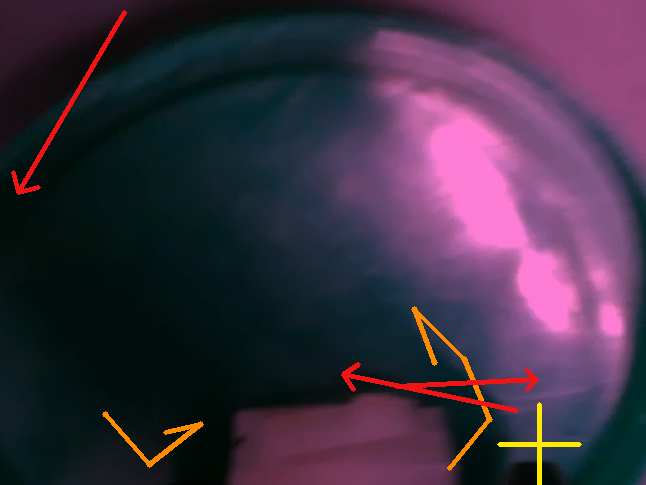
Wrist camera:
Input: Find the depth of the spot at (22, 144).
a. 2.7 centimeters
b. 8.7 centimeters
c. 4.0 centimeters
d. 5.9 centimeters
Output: b
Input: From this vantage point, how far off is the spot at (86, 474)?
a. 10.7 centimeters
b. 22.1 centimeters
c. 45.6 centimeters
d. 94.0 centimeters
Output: a
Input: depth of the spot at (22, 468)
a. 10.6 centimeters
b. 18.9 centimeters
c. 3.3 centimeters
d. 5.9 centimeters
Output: a
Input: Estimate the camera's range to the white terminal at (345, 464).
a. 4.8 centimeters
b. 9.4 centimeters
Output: b
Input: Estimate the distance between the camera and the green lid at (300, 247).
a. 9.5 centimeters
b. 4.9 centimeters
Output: a
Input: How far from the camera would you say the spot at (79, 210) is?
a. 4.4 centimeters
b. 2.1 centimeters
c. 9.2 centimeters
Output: c
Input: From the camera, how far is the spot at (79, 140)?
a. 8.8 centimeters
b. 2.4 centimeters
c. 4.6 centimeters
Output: a
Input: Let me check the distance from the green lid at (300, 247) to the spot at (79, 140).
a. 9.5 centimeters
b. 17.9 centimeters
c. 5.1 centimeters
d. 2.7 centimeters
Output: d
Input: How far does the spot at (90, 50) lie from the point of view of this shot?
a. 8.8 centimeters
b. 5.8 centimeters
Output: a
